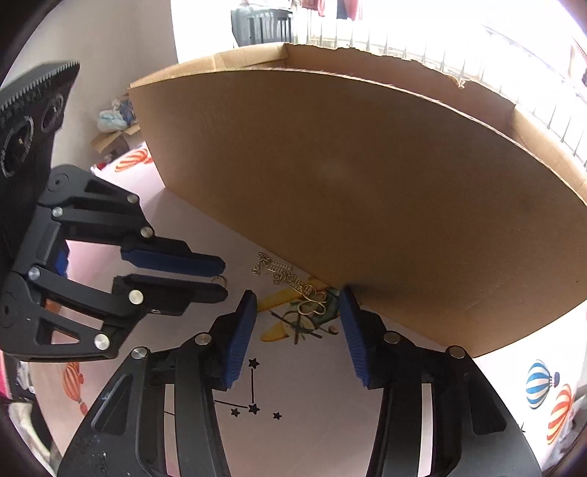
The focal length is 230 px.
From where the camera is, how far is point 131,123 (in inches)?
28.07

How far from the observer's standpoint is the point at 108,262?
149 millimetres

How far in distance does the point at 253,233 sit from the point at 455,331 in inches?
5.68

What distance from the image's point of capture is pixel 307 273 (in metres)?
0.15

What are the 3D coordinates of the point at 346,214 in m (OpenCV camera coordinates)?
(0.019, -0.011, 0.088)

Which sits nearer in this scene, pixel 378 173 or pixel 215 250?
pixel 378 173

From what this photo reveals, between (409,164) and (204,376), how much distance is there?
0.09 m

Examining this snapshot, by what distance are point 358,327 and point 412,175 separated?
0.212 feet

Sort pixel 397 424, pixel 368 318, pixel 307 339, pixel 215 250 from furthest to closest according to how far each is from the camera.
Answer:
pixel 215 250 > pixel 307 339 > pixel 368 318 > pixel 397 424

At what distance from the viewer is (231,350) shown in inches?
2.99

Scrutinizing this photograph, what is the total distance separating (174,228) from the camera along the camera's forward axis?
175 mm

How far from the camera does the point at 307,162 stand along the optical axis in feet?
0.26

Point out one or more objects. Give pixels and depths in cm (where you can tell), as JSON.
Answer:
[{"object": "yellow plane", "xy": [289, 322], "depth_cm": 13.0}, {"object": "chain", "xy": [273, 269]}, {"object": "table cover", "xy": [312, 421], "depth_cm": 9.3}, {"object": "box wall", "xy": [367, 205], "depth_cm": 7.8}]

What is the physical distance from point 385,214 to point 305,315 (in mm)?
84

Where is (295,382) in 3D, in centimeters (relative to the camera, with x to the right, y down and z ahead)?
(-0.2, 7.9, 10.8)

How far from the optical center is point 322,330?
12.7 cm

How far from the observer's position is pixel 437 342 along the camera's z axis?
0.381ft

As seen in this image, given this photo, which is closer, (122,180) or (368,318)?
(368,318)
